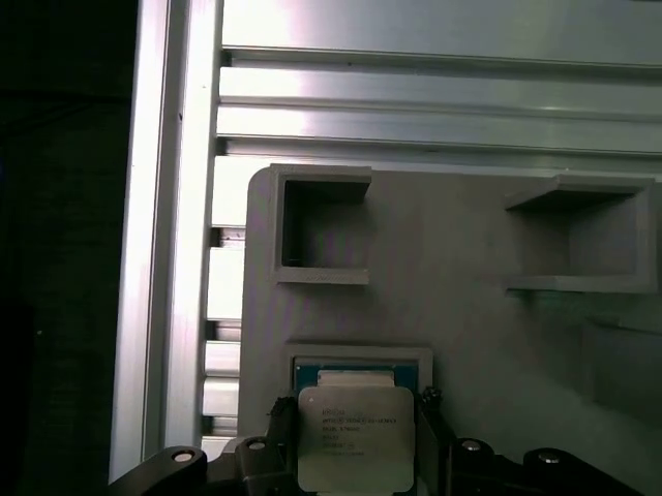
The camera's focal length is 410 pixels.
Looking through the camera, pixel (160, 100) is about 18cm away.
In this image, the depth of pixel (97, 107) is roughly 103cm.
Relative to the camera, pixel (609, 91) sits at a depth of 18cm.
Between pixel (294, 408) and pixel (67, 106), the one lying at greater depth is pixel (67, 106).
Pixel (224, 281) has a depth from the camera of 18cm.
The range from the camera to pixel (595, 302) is 17cm.
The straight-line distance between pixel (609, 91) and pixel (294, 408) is 19cm.
